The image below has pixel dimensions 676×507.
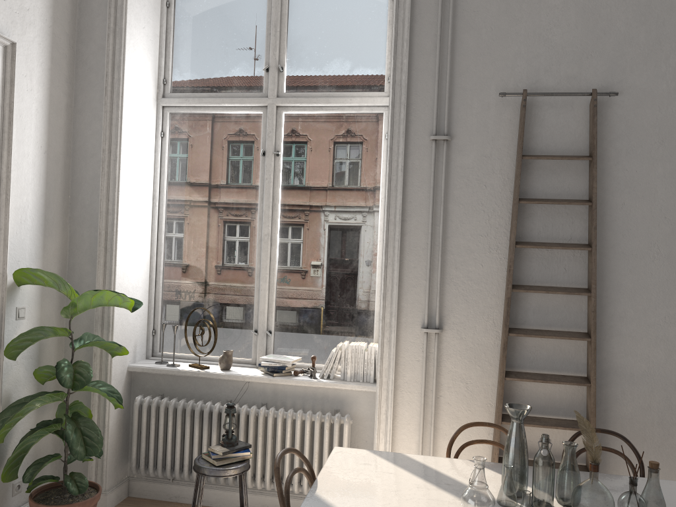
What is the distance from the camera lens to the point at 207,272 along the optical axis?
435 cm

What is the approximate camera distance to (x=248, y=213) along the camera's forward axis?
14.1ft

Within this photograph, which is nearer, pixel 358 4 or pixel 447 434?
pixel 447 434

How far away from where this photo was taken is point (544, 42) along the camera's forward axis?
11.3 feet

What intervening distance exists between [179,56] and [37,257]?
181cm

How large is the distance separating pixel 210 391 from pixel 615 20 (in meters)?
3.47

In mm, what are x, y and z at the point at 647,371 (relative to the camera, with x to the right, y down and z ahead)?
(1769, 649, 3348)

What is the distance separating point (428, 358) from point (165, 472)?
77.9 inches

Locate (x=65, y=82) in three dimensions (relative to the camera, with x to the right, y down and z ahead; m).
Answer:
(-1.81, -1.17, 3.88)

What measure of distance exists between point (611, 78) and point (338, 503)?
2.77 meters

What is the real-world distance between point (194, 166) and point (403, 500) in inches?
115

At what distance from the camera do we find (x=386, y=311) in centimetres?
360

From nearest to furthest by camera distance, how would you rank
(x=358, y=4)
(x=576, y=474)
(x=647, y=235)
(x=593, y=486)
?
(x=593, y=486) → (x=576, y=474) → (x=647, y=235) → (x=358, y=4)

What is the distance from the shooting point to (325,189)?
4.20 metres

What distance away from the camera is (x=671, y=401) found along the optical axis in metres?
3.33

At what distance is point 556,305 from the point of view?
3.44 meters

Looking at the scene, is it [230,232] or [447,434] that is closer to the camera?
[447,434]

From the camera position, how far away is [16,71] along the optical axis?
3.44 metres

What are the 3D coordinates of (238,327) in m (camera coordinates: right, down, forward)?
(-0.73, 0.50, 4.30)

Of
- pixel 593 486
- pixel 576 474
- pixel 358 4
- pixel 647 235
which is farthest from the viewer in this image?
pixel 358 4

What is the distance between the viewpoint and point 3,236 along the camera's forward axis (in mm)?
3358

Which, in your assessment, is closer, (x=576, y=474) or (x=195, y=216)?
(x=576, y=474)

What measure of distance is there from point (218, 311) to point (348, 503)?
88.7 inches
